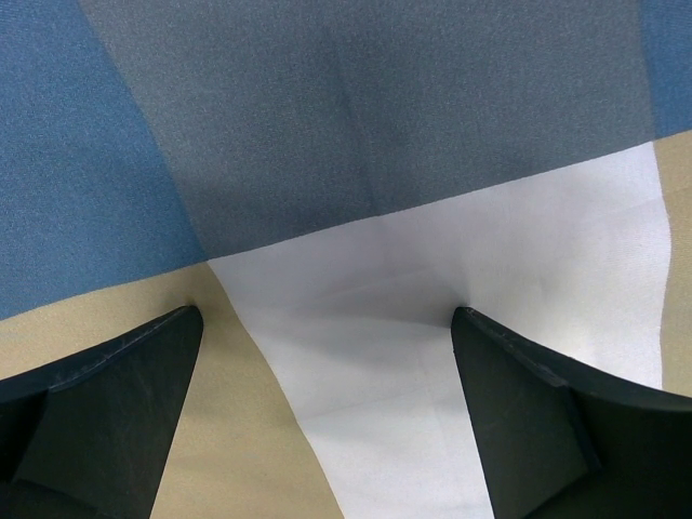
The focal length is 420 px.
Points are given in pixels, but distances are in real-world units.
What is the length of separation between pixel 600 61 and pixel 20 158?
163mm

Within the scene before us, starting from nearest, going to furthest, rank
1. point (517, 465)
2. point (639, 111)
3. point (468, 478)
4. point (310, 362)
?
1. point (517, 465)
2. point (639, 111)
3. point (310, 362)
4. point (468, 478)

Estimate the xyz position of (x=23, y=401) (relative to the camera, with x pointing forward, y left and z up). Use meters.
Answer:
(0.067, 0.051, -0.022)

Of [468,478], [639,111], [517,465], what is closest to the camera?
[517,465]

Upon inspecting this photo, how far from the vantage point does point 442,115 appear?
115 millimetres

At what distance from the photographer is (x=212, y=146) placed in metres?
0.119

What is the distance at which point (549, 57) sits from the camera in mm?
109

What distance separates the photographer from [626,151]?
12.0 cm

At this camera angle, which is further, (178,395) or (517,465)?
(178,395)

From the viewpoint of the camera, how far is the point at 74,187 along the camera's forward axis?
124 mm

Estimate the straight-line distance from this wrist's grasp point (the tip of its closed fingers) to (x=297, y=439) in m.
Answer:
0.051

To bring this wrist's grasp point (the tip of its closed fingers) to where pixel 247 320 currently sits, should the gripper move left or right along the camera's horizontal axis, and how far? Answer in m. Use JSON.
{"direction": "left", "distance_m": 0.026}

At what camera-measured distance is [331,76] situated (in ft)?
0.363

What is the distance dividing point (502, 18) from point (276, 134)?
2.56 inches

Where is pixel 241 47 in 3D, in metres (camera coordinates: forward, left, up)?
(0.108, 0.026, 0.057)

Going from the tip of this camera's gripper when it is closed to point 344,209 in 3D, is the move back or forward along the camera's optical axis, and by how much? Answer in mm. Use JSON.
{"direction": "back", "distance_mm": 25}

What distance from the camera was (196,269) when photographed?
13.4cm

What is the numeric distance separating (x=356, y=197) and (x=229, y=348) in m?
0.068

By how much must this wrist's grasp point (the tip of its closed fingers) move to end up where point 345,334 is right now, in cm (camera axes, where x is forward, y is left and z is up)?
(-1.0, -0.7, -0.5)

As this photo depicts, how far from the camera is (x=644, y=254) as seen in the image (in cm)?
13.2

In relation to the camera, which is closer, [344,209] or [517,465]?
[517,465]

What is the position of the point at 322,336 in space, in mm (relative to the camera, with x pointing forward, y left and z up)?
(140, 6, -23)

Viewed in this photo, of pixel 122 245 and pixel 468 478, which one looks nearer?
pixel 122 245

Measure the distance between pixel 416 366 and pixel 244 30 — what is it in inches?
4.46

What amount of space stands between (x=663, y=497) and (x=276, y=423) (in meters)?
0.123

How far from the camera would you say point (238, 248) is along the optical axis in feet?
0.429
